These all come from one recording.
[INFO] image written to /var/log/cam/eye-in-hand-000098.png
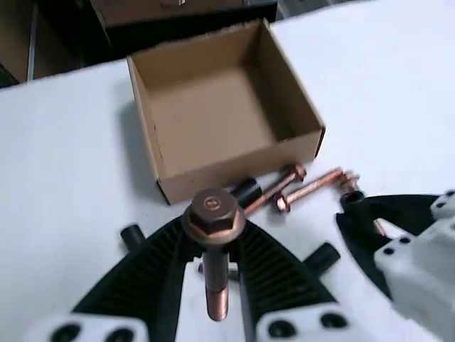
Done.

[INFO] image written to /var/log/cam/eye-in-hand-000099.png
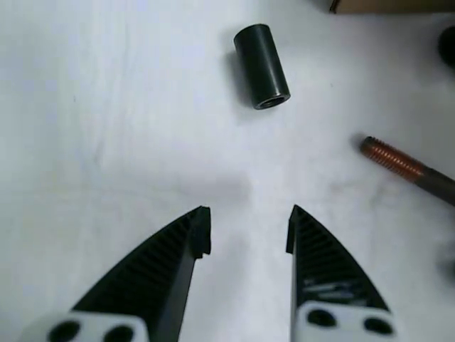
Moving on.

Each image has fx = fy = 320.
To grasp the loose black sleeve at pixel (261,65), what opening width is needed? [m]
That'd be about 0.019 m.

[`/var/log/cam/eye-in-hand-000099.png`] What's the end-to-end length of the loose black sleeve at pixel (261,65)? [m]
My estimate is 0.040 m.

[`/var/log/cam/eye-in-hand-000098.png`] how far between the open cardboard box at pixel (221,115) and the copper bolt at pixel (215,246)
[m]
Around 0.275 m.

